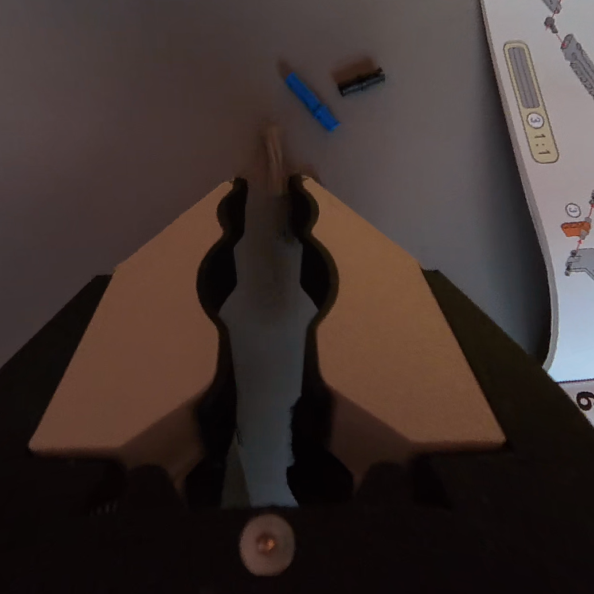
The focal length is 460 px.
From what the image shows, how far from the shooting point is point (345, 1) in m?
0.152

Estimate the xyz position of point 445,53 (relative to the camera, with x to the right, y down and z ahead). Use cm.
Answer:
(5.4, -9.0, 15.8)

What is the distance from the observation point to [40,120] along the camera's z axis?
0.460ft

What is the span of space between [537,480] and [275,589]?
0.120 feet

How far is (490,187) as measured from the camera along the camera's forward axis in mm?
163

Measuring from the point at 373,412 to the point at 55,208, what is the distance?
12.3cm

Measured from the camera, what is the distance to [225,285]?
0.108 m

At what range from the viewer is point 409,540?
0.056m

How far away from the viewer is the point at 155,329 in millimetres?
83

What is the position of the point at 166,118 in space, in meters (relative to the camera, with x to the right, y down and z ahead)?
(-0.044, -0.061, 0.146)

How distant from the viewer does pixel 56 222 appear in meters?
0.143

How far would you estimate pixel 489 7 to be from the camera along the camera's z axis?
15.7 cm
